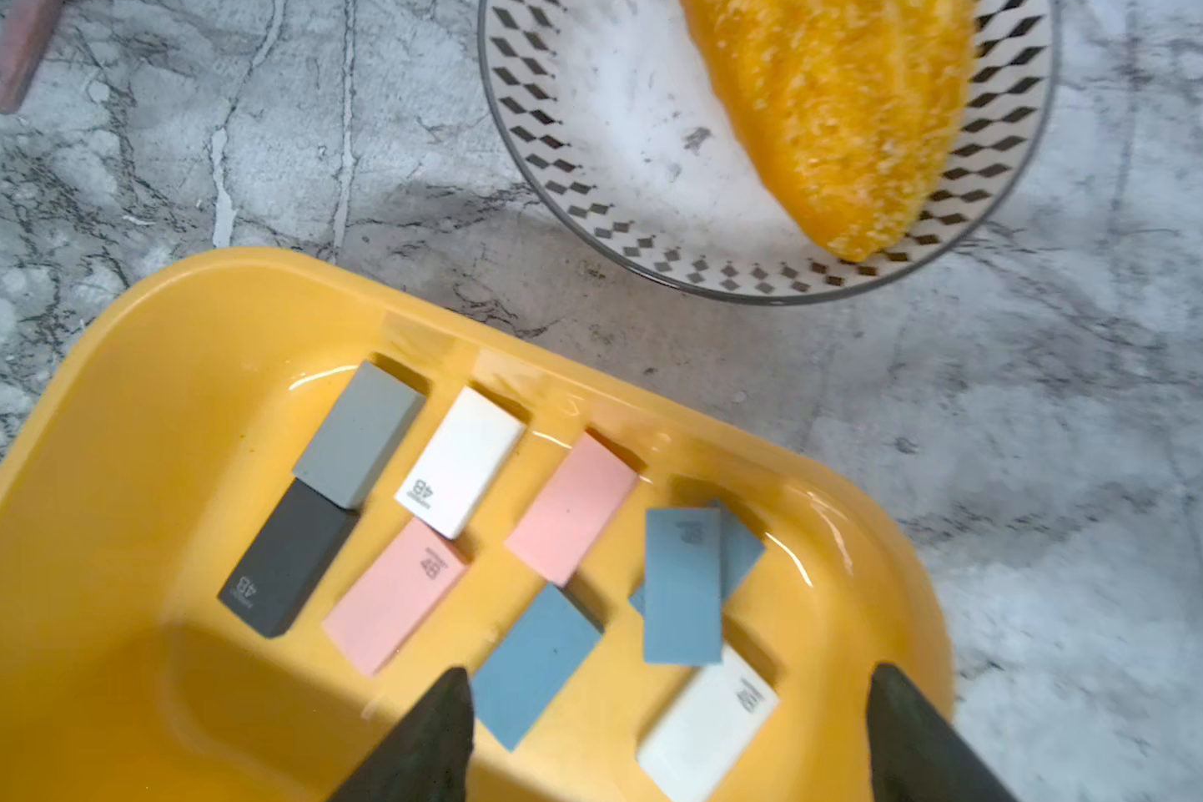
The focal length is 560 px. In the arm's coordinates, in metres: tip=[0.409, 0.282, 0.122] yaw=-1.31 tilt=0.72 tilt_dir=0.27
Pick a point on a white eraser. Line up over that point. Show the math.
White eraser: pixel (707, 728)
Spot straight below the gripper: (678, 632)
Gap right in the image ≈ 0.009 m
Gap up in the image ≈ -0.027 m
Image right, in the arm's axes = (cos(yaw), sin(yaw)) = (cos(-1.31), sin(-1.31)) = (0.258, -0.966)
Image up, in the arm's axes = (-sin(yaw), cos(yaw)) = (0.966, 0.258)
Move = gap right × image right + gap up × image up = 0.009 × (0.258, -0.966) + (-0.027) × (0.966, 0.258) = (-0.024, -0.016) m
Target = tip + move = (0.409, 0.282) + (-0.024, -0.016) = (0.385, 0.266) m
Length of the move = √((-0.024)² + (-0.016)²) = 0.029 m
Lined up before moving (within 0.02 m)? 0.029 ≥ 0.02, so no
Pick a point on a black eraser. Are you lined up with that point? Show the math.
Black eraser: pixel (300, 537)
Spot straight below the gripper: (678, 632)
Gap right in the image ≈ -0.133 m
Gap up in the image ≈ 0.026 m
Image right, in the arm's axes = (cos(yaw), sin(yaw)) = (cos(-1.31), sin(-1.31)) = (0.258, -0.966)
Image up, in the arm's axes = (-sin(yaw), cos(yaw)) = (0.966, 0.258)
Move = gap right × image right + gap up × image up = -0.133 × (0.258, -0.966) + 0.026 × (0.966, 0.258) = (-0.009, 0.135) m
Target = tip + move = (0.409, 0.282) + (-0.009, 0.135) = (0.400, 0.417) m
Length of the move = √((-0.009)² + 0.135²) = 0.135 m
Lined up (within 0.02 m)? 0.135 ≥ 0.02, so no
